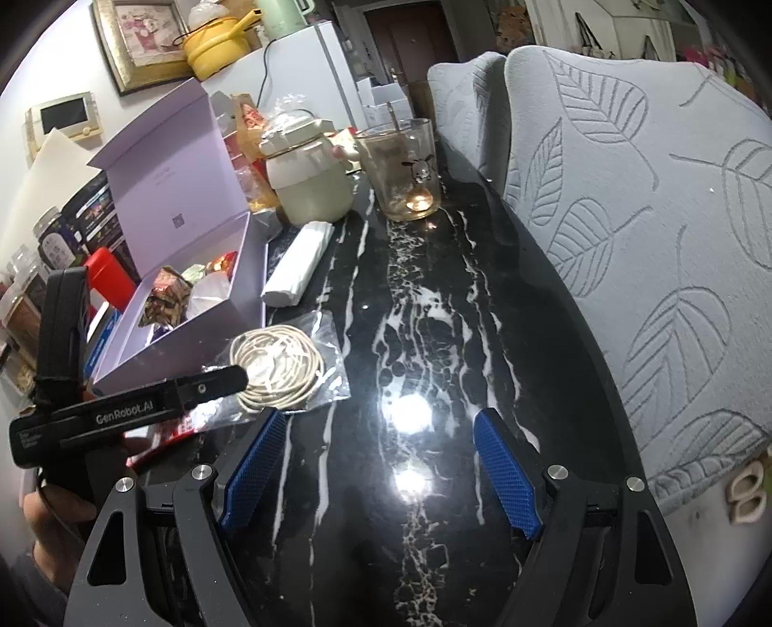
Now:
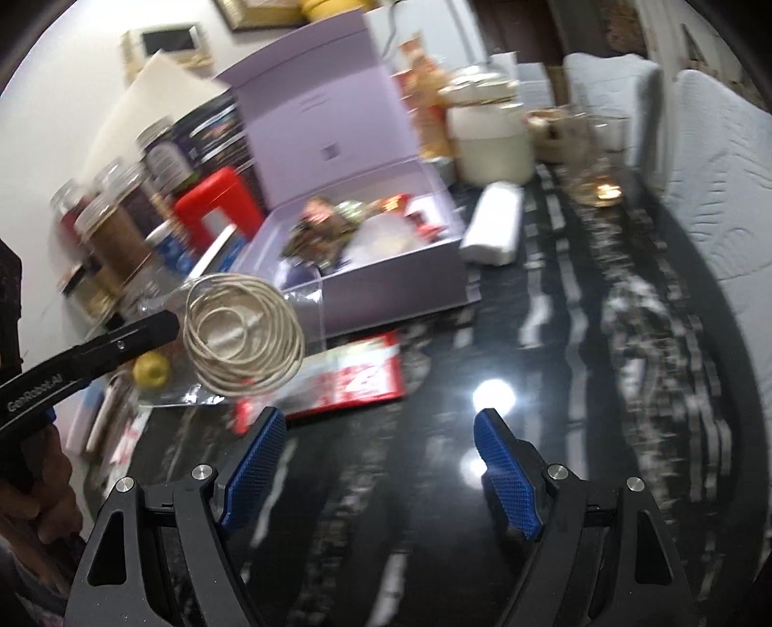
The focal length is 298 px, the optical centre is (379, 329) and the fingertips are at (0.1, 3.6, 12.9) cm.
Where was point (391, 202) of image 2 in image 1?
[219, 262]
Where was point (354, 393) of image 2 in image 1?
[181, 429]
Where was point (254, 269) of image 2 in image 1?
[125, 339]
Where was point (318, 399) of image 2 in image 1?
[161, 437]
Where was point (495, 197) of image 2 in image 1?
[301, 239]
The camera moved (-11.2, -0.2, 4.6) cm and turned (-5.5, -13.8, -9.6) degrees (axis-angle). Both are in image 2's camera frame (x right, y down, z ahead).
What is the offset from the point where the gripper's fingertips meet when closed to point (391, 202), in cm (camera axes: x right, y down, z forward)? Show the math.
Match in image 1: (219, 262)
Lens distortion: too large to triangulate
Depth ~ 30.9 cm
Right of the camera ~ 1.3 cm
Down from the camera ~ -14.1 cm
From the fingertips = (right, down, depth) - fingertips = (1.3, -14.1, 30.9) - (0.1, 3.6, 12.9) = (1.2, -17.7, 18.0) cm
Between the fingers? no
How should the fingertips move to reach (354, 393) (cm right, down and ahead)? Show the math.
Match in image 1: (181, 429)
Lens distortion: too large to triangulate
Depth ~ 19.7 cm
Right of the camera = (x - centre x) * depth / focal length = (354 - 379) * 19.7 / 298 = -1.7 cm
Down from the camera = (y - centre y) * depth / focal length = (393 - 329) * 19.7 / 298 = 4.2 cm
From the fingertips = (right, down, depth) - fingertips = (-1.7, 4.2, 19.7) - (0.1, 3.6, 12.9) = (-1.8, 0.6, 6.8) cm
Between the fingers? no
